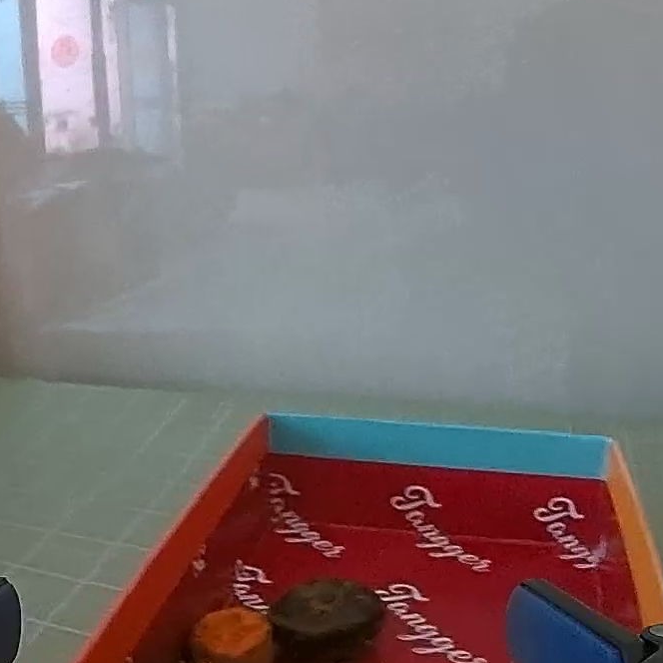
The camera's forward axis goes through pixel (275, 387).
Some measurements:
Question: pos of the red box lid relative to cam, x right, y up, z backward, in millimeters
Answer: [141, -46, -261]

